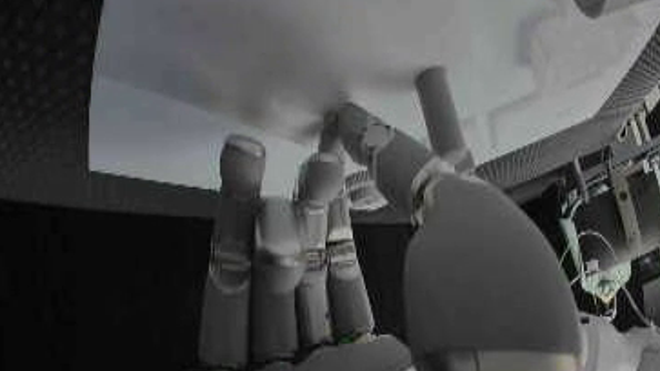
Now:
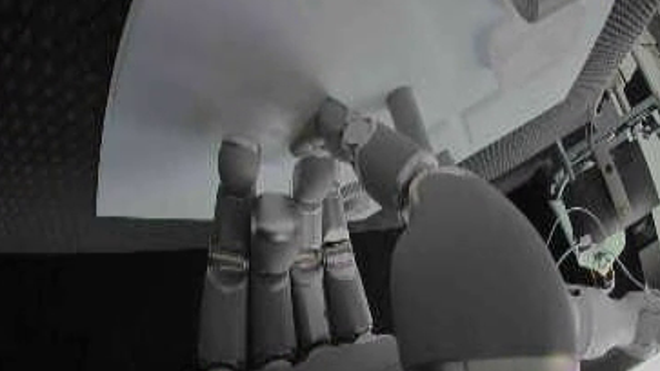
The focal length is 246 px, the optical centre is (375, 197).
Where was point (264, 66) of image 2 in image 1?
[276, 14]
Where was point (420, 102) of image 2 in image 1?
[453, 87]
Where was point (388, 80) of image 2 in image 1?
[419, 57]
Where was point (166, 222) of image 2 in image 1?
[163, 186]
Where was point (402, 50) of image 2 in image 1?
[441, 24]
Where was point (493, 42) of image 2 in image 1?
[538, 37]
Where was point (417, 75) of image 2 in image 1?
[452, 58]
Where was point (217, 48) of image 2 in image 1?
out of view
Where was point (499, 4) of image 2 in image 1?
out of view
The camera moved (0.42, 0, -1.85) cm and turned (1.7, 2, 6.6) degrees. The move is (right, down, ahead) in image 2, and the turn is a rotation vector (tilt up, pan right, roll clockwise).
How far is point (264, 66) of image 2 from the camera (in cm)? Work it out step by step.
In image 1: (276, 14)
Lens distortion: too large to triangulate
Depth ≈ 8.7 cm
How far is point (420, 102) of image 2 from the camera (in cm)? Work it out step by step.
In image 1: (453, 87)
Lens distortion: too large to triangulate
Depth ≈ 16.5 cm
